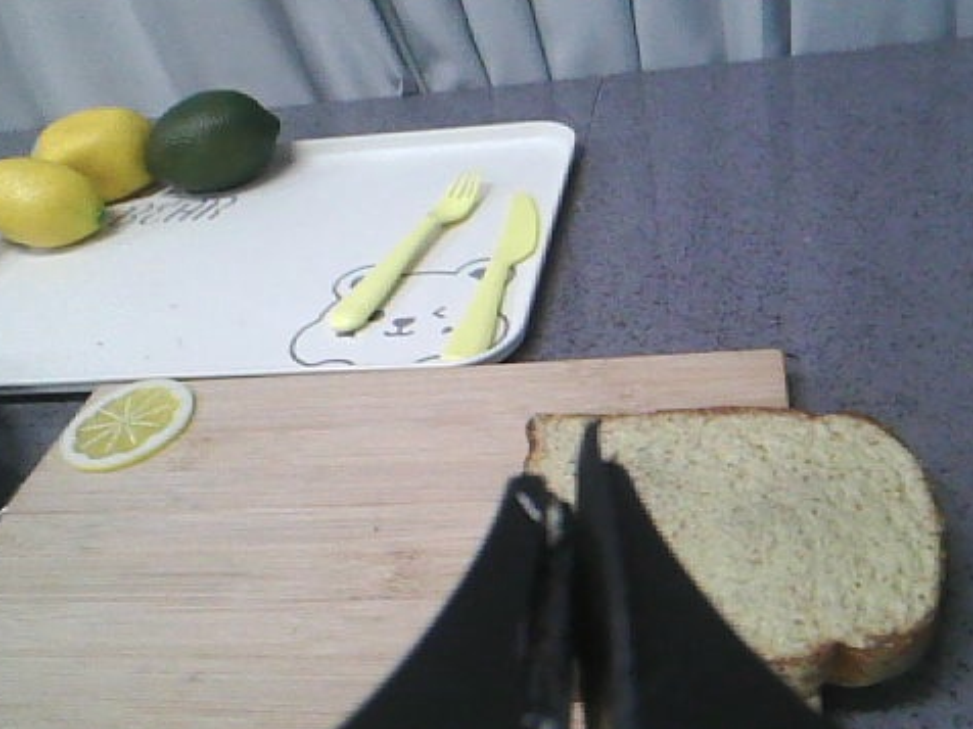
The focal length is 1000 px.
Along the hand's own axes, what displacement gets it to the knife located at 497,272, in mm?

It's 35 mm left, 120 mm down and 413 mm forward in the gripper's frame.

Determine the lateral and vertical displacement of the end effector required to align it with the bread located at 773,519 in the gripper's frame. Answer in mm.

To line the gripper up with the bread located at 773,519 in its own frame, it should move 71 mm right and 128 mm down.

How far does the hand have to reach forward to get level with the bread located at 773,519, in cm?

Roughly 19.4 cm.

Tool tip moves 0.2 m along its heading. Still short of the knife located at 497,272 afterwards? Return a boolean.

true

